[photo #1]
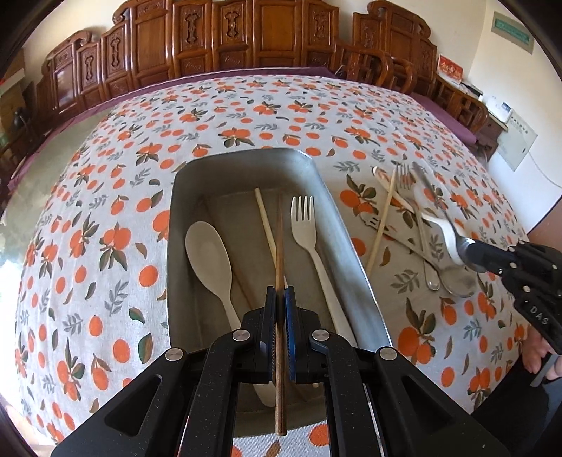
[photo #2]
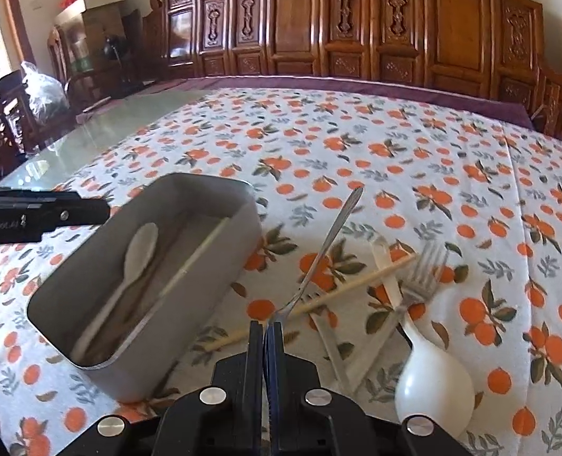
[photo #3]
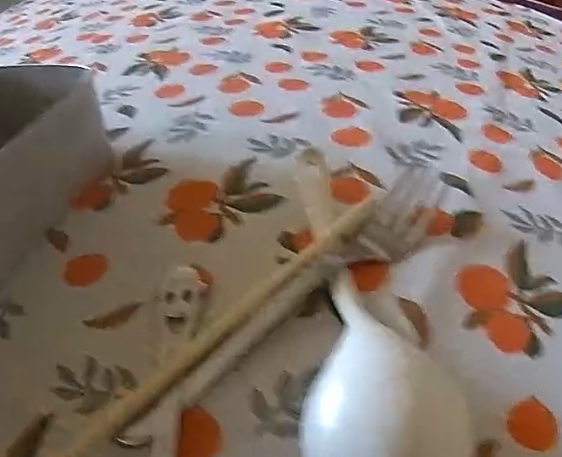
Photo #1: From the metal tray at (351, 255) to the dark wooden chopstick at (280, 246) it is 5.8 cm.
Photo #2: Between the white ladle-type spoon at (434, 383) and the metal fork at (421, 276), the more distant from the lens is the metal fork.
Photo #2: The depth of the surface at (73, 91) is 143.2 cm.
